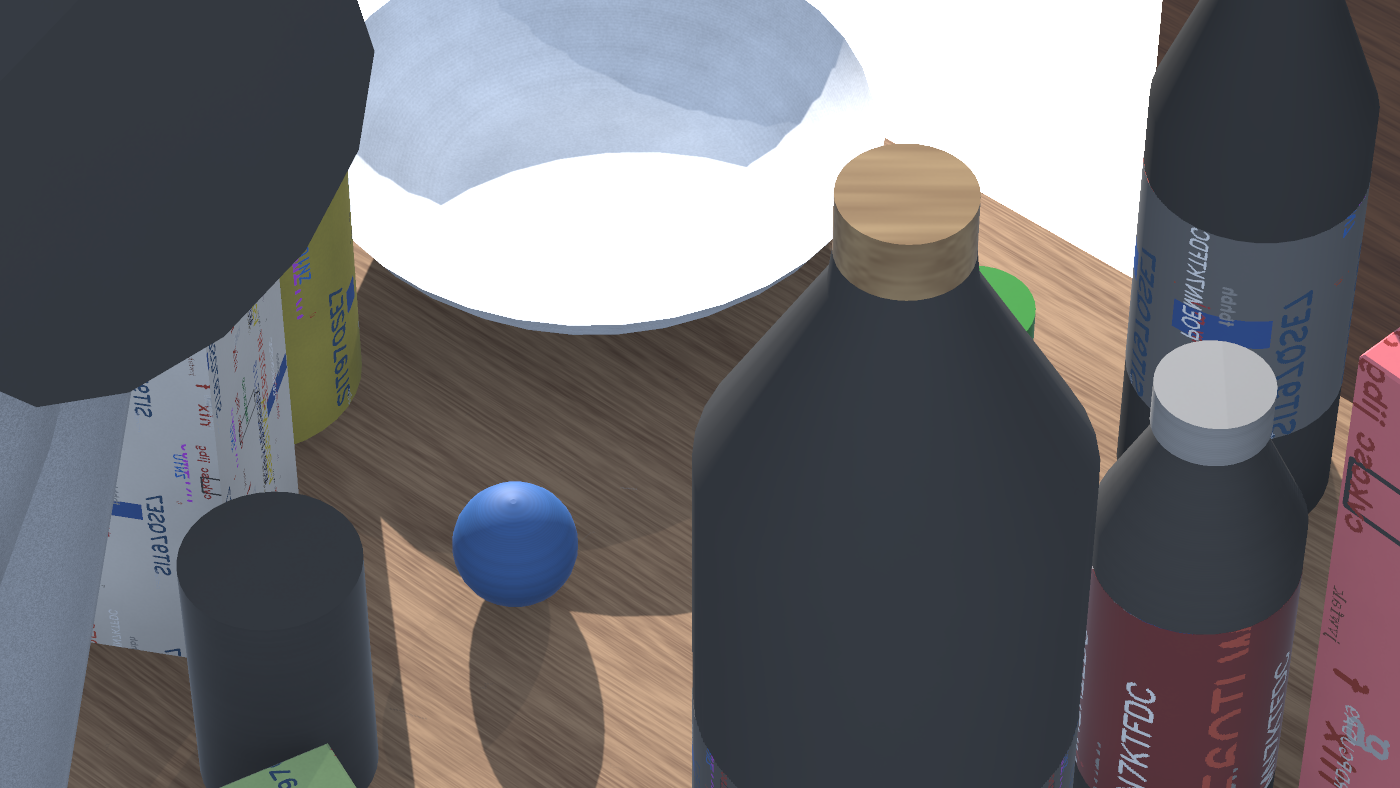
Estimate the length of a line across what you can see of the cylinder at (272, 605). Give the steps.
Real size: about 7.0 cm
Endpoints: (264, 492), (285, 760)
Size in the image = sqrt((285 - 264)^2 + (760 - 492)^2) = 269 px
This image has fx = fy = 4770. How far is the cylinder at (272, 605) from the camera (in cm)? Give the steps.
Distance = focal length * real size / size in the image = 4770 * 7.0 / 269 = 124.1 cm
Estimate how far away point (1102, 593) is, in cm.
119.2
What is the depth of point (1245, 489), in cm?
116.1
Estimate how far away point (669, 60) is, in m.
1.448
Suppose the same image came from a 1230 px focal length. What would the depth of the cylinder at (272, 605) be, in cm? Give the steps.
Distance = focal length * real size / size in the image = 1230 * 7.0 / 269 = 32.0 cm
